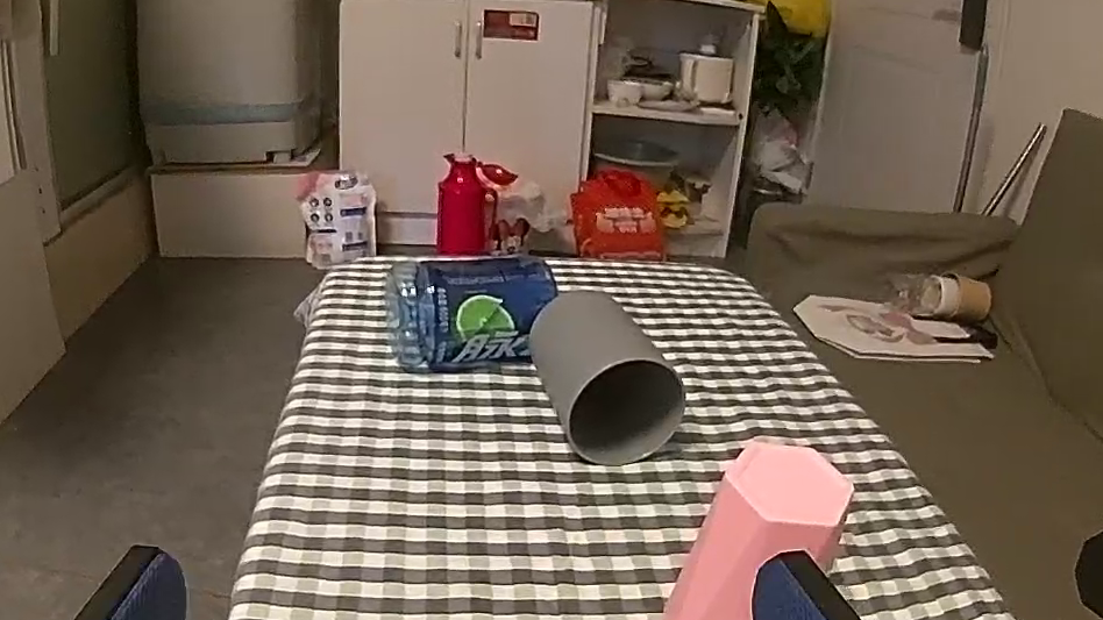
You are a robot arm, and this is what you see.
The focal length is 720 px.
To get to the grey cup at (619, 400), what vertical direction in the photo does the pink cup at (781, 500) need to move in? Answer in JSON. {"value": "up"}
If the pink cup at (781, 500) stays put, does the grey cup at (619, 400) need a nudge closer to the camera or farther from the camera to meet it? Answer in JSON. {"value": "closer"}
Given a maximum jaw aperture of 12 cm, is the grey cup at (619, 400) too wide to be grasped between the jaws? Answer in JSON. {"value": false}
